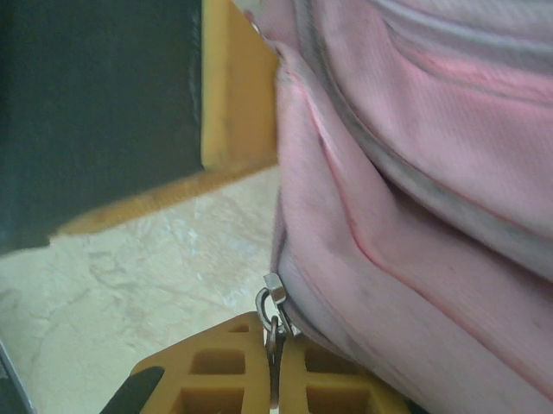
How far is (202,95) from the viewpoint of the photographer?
6.1 cm

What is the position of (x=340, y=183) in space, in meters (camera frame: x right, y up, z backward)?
(0.013, 0.004, -0.070)

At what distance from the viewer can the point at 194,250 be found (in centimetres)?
16.8

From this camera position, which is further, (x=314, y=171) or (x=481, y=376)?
(x=314, y=171)

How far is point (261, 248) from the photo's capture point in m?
0.147

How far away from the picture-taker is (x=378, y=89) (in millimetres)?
78

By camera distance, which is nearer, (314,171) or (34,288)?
(314,171)

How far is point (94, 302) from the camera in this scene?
0.213m

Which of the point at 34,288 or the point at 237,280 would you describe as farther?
the point at 34,288

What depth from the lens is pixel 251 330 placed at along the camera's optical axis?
0.262 feet

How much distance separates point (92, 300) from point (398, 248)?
0.212 m

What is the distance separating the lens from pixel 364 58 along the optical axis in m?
0.081

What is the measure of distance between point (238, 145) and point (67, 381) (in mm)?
246

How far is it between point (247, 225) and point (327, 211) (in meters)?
0.088

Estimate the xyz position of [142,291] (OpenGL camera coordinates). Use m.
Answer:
(-0.074, -0.048, -0.188)

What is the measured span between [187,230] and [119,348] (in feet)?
0.290

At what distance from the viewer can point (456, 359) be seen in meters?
0.050
